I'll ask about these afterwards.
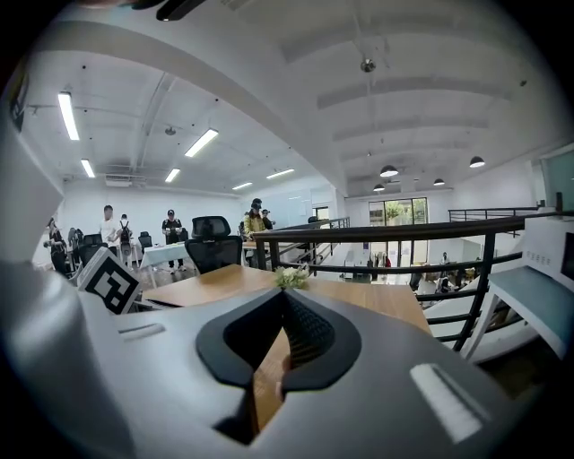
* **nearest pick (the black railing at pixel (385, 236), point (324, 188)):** black railing at pixel (385, 236)
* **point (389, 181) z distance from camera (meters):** 5.35
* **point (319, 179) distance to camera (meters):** 5.48
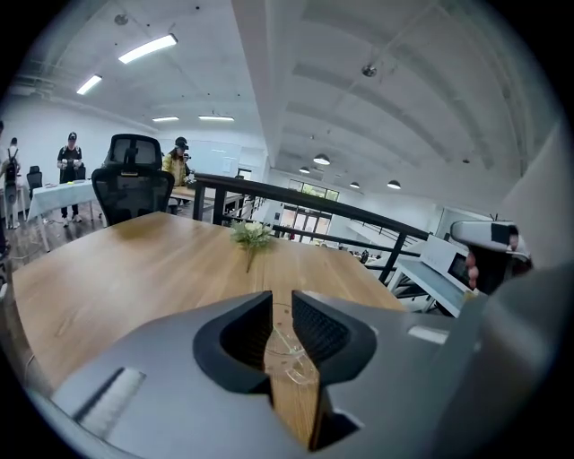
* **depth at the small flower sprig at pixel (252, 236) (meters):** 0.56
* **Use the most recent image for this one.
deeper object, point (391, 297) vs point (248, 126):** point (248, 126)
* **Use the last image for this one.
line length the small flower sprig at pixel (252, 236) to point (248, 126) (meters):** 5.23
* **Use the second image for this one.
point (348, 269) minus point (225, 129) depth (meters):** -3.58
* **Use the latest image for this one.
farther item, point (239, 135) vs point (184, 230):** point (239, 135)
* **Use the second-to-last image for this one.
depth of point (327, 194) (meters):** 5.37
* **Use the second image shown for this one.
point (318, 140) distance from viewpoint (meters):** 4.98
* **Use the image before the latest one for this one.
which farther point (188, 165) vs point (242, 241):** point (188, 165)
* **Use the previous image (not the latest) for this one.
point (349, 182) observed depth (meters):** 6.37
